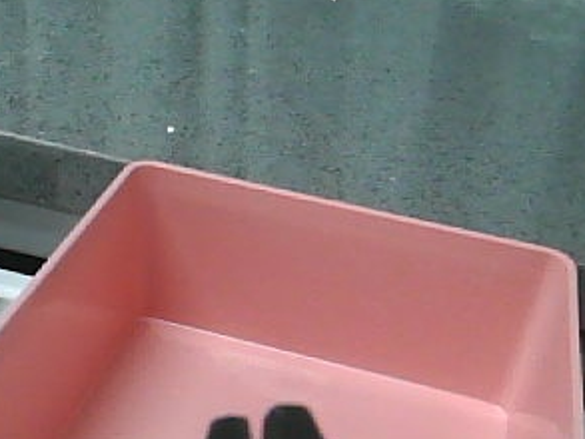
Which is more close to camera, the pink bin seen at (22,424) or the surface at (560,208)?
pink bin seen at (22,424)
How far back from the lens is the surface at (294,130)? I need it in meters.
0.594
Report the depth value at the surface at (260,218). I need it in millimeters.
512
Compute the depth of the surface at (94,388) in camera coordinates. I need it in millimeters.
500
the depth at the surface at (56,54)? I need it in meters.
0.643
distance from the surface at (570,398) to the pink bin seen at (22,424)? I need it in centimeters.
23.5
